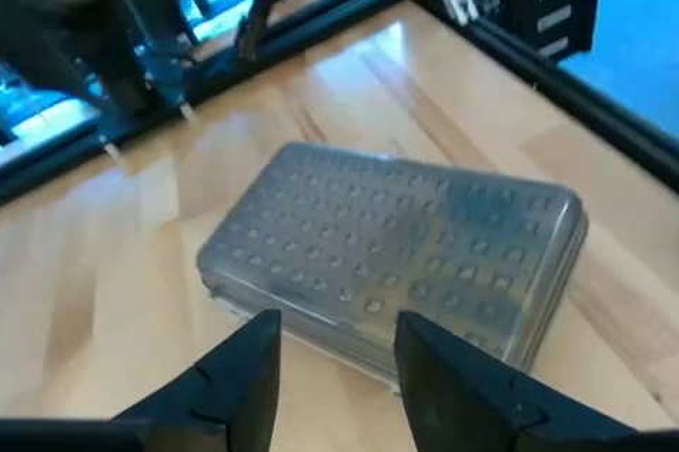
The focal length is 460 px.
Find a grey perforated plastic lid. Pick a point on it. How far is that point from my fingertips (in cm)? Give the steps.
Where the fingertips would meet: at (340, 335), depth ≈ 11.0 cm
Grey perforated plastic lid: at (358, 237), depth ≈ 24.9 cm
Forward = object depth - fingertip depth = 24.9 - 11.0 = 13.9 cm
Right of the fingertips ≈ 2.3 cm
Down from the fingertips ≈ -2.8 cm
Straight-line distance = sqrt(forward^2 + right^2 + down^2) = sqrt(13.9^2 + 2.3^2 + (-2.8)^2) = 14.4 cm
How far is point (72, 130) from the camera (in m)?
0.625
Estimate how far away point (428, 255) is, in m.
0.227
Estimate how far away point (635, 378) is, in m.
0.232
